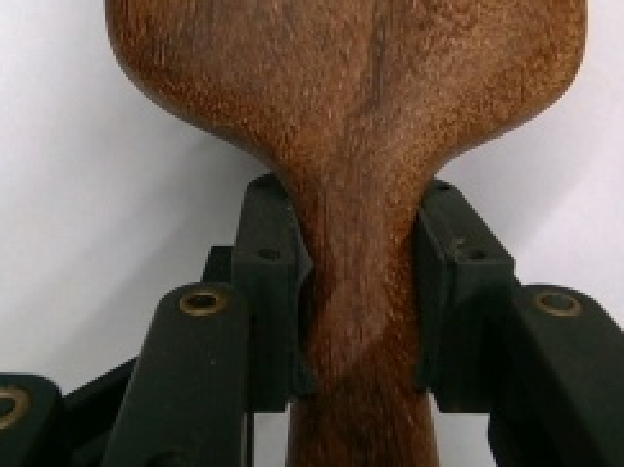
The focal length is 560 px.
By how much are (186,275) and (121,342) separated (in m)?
0.019

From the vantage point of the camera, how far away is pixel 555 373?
2.38 inches

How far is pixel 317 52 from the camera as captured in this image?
7.9 centimetres

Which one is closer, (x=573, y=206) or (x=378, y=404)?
(x=378, y=404)

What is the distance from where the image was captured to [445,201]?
93 mm

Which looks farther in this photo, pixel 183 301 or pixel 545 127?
pixel 545 127

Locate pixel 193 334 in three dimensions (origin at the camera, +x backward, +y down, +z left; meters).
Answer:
(-0.067, 0.012, 0.014)

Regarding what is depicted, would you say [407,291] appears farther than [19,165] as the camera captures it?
No

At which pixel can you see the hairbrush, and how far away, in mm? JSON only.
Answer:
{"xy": [350, 78], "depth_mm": 80}

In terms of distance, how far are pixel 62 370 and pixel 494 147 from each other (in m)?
0.113

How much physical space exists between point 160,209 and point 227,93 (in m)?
0.056

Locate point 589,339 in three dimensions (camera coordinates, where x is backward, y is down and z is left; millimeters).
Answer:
(-66, 13, -33)

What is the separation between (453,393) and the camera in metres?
0.079

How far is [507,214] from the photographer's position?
0.137 metres

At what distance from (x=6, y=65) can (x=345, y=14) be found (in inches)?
3.68

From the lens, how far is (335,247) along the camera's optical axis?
0.266ft

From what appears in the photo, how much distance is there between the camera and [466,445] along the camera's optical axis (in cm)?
11.9

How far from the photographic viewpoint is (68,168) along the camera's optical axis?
0.127 meters
